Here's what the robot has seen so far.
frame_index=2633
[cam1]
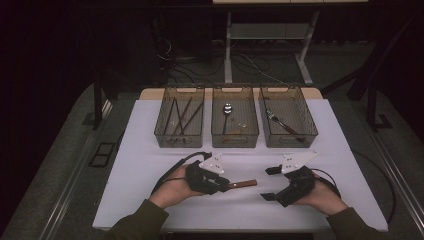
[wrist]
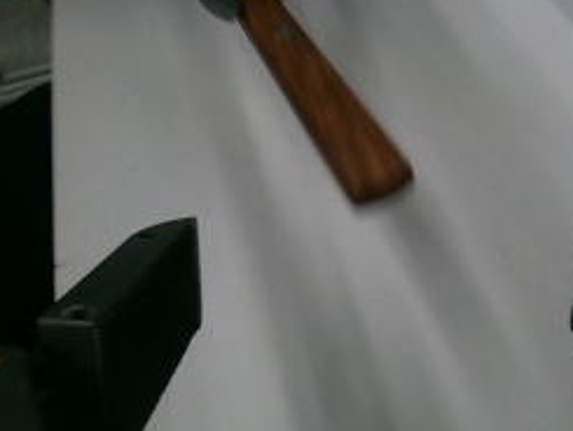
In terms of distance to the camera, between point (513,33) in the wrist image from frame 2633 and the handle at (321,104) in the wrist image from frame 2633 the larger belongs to point (513,33) in the wrist image from frame 2633.
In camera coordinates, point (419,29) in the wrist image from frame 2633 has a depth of 22.4 cm.
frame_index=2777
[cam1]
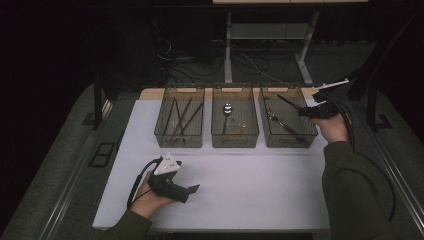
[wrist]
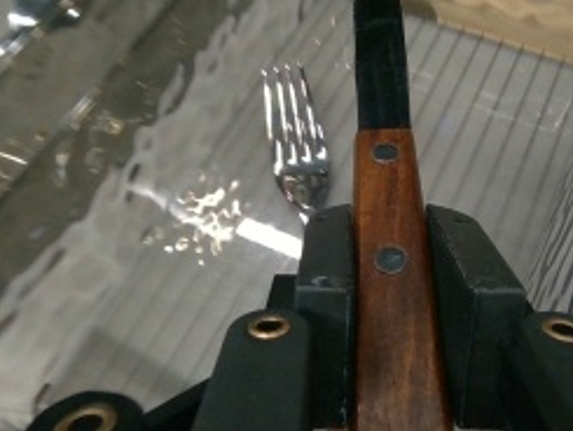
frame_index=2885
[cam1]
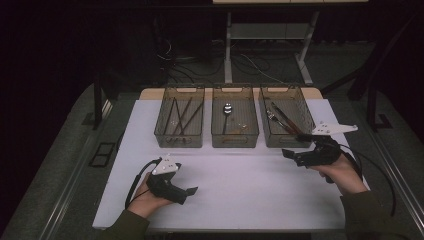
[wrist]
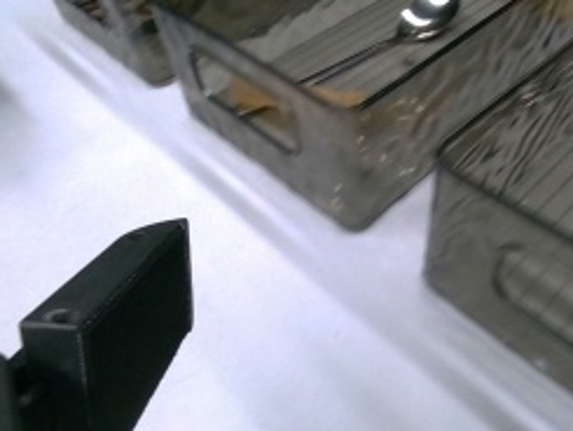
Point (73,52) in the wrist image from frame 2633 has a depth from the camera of 25.4 cm.
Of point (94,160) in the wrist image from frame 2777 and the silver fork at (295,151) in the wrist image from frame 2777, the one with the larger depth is the silver fork at (295,151) in the wrist image from frame 2777.
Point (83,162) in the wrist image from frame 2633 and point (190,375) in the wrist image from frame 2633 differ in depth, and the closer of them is point (190,375) in the wrist image from frame 2633.
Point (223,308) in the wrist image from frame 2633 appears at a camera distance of 17.1 cm.
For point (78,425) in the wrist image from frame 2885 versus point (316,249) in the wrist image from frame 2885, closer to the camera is point (78,425) in the wrist image from frame 2885.
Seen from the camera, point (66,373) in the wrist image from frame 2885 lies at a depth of 6.7 cm.
